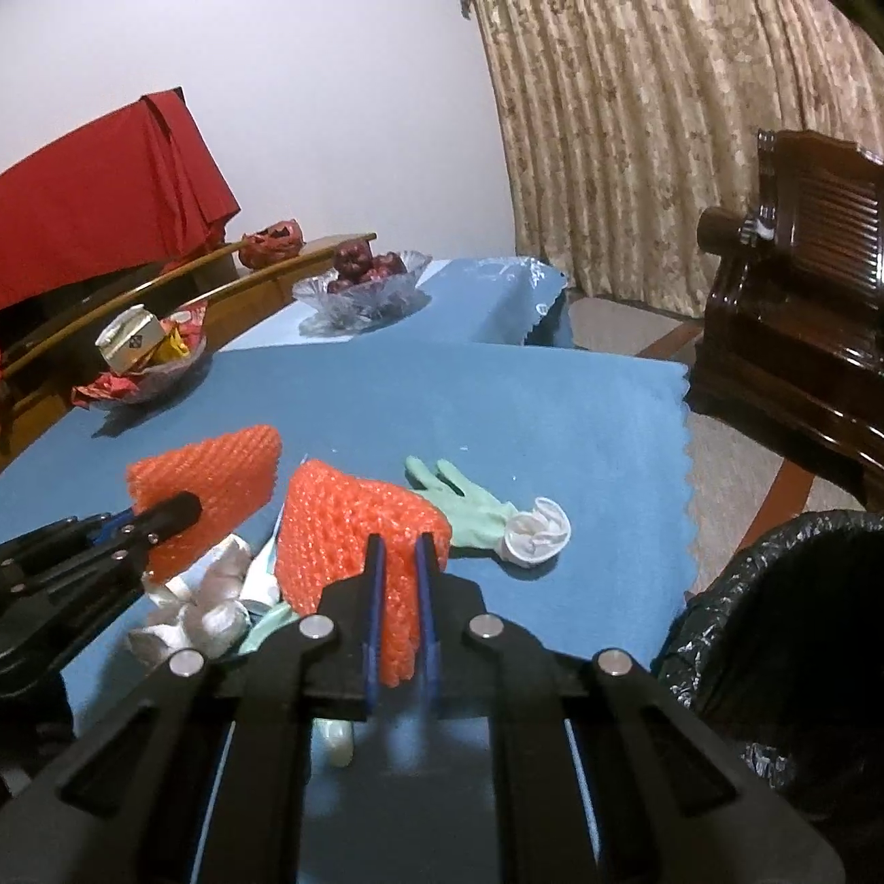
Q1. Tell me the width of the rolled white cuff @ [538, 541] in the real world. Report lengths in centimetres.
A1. approximately 5 cm

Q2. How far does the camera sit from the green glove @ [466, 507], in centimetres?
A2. approximately 27 cm

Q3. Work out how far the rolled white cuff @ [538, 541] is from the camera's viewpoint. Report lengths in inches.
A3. approximately 9 in

